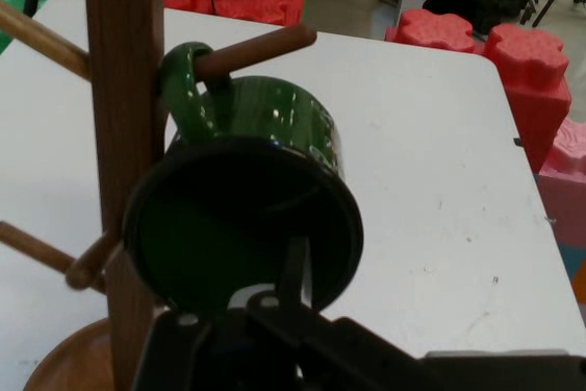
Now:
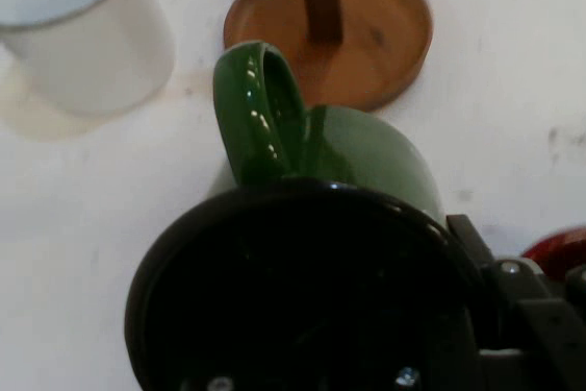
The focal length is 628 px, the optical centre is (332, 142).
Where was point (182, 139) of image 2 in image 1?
out of view
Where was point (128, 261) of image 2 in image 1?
out of view
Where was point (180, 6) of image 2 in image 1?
out of view
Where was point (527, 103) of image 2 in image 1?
out of view
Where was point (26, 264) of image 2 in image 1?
out of view
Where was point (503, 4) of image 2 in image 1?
out of view
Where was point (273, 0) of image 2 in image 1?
[97, 360]
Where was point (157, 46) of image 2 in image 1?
out of view
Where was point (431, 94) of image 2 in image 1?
out of view
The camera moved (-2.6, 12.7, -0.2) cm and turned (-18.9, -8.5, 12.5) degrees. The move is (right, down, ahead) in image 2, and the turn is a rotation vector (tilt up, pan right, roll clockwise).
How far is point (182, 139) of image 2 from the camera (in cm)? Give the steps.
Same point in image 1: out of view, so can't triangulate
Depth ≈ 42.3 cm
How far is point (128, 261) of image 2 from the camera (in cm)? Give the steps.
Same point in image 1: out of view, so can't triangulate
Depth ≈ 37.7 cm
